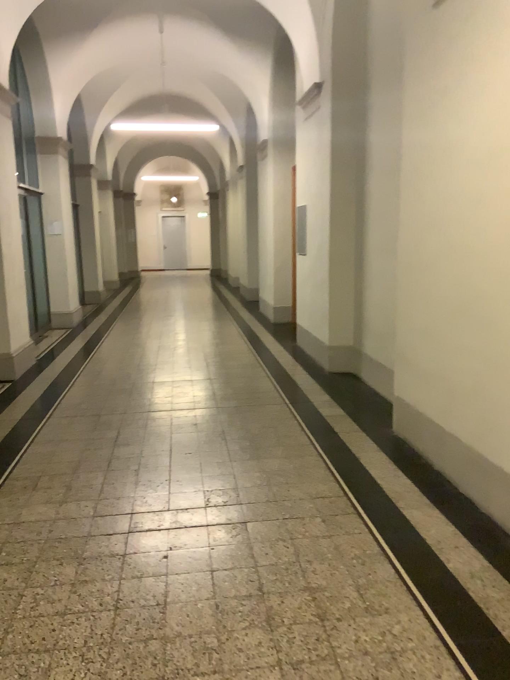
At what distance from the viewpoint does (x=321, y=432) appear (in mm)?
4227

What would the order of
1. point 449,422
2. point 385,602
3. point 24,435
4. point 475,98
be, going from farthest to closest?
1. point 24,435
2. point 449,422
3. point 475,98
4. point 385,602

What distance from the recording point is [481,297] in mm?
2938

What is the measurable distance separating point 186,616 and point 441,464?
6.40ft

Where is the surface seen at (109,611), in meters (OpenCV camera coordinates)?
(-0.58, 1.11, 2.25)

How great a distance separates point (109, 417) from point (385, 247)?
2.78 metres

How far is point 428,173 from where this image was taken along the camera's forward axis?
3.49 meters

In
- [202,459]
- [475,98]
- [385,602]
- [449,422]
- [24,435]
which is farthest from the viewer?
[24,435]

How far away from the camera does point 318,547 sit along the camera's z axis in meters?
2.69

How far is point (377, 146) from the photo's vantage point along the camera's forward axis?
4.82 m

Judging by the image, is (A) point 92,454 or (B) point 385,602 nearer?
(B) point 385,602

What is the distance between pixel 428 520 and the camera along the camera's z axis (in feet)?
9.51

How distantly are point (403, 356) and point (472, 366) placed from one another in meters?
1.11

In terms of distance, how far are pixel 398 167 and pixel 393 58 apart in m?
0.80

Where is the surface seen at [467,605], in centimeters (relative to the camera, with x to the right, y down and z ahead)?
(85, 109, 224)

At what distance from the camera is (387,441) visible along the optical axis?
403 centimetres

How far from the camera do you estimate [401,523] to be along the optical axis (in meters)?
2.88

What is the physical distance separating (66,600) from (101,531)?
1.79 ft

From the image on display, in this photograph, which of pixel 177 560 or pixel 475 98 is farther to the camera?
pixel 475 98

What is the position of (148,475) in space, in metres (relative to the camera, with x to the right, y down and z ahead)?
(-0.65, 0.89, 3.51)

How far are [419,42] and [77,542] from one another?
11.5ft

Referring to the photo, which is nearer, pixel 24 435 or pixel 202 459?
pixel 202 459

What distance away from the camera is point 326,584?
2402 millimetres
